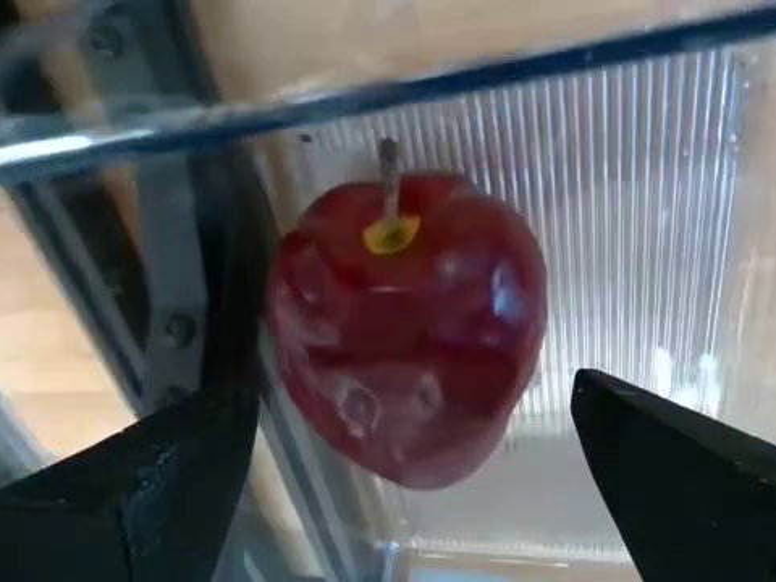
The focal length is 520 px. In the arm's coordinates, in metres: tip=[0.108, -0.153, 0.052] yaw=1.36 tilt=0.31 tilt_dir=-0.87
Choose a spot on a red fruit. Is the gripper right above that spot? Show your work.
Red fruit: at (408, 330)
Where the gripper would land: (417, 368)
Error right in the picture ~ -0.003 m
Error up in the picture ~ 0.008 m
Picture right, in the arm's axes = (cos(yaw), sin(yaw)) = (cos(1.36), sin(1.36)) = (0.209, 0.978)
Picture up, in the arm's axes = (-sin(yaw), cos(yaw)) = (-0.978, 0.209)
Move = error right * picture right + error up * picture up = -0.003 * (0.209, 0.978) + 0.008 * (-0.978, 0.209) = (-0.008, -0.001) m
Target = tip + move = (0.108, -0.153) + (-0.008, -0.001) = (0.100, -0.154) m
Length of the move = sqrt((-0.008)**2 + (-0.001)**2) = 0.008 m
Lined up (within 0.02 m)? 0.008 < 0.02, so yes
